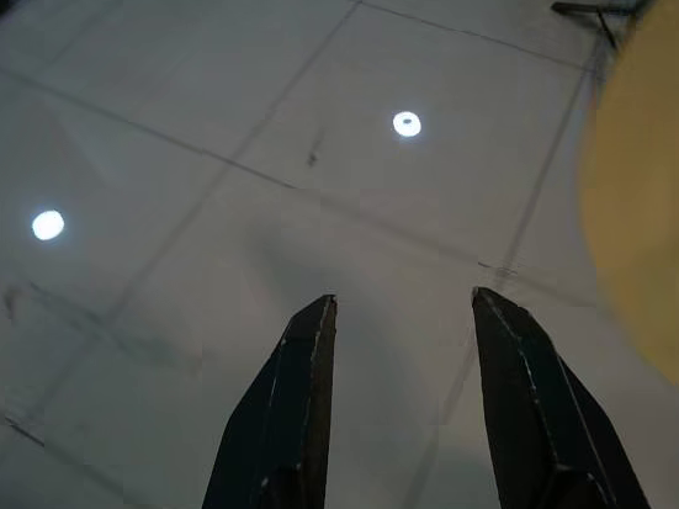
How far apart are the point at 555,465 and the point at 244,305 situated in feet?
2.613

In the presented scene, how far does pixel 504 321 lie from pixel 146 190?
97.8cm

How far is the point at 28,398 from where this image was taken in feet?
2.702

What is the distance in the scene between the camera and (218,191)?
3.162 ft

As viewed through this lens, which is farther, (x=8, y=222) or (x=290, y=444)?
(x=8, y=222)

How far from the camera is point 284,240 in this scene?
89.4cm

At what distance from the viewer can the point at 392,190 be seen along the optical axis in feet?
3.087

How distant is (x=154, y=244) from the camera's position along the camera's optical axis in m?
0.912

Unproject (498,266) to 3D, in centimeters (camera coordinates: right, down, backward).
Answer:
(26.8, 2.1, -83.7)

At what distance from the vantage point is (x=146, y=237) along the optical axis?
36.25 inches

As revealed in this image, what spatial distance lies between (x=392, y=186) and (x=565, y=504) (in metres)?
0.897

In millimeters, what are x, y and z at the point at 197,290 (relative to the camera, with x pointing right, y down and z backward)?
(-237, 60, -863)

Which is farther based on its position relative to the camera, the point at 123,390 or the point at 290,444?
the point at 123,390

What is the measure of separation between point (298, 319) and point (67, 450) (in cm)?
85.8

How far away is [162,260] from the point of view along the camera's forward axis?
896mm

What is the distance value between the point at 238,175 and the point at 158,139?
205mm

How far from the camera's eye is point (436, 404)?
0.737m

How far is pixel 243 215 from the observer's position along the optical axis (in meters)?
0.930

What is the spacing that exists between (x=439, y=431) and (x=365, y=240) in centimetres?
33.5

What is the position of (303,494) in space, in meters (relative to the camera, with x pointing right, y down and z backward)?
(-0.005, 0.033, -0.070)

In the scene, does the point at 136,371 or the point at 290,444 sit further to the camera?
the point at 136,371
